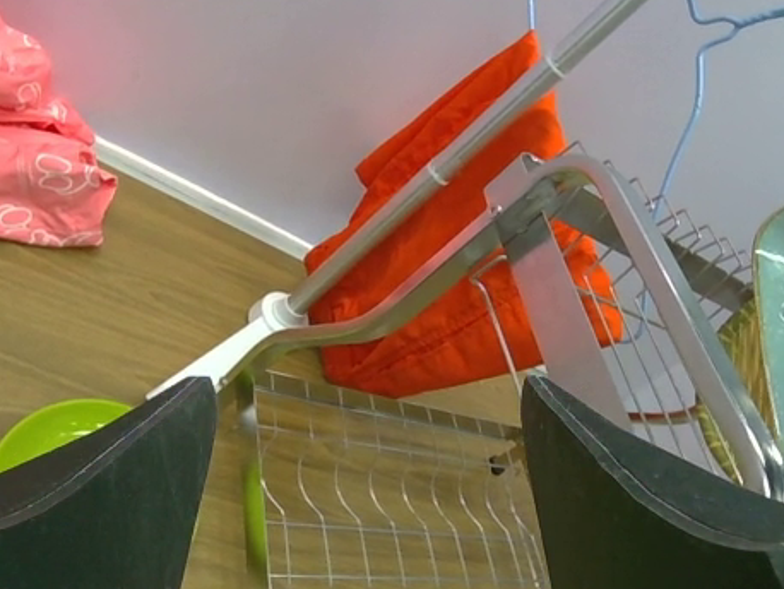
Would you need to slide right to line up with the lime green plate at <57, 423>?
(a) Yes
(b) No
b
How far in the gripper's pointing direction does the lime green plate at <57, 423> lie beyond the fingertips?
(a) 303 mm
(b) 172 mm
b
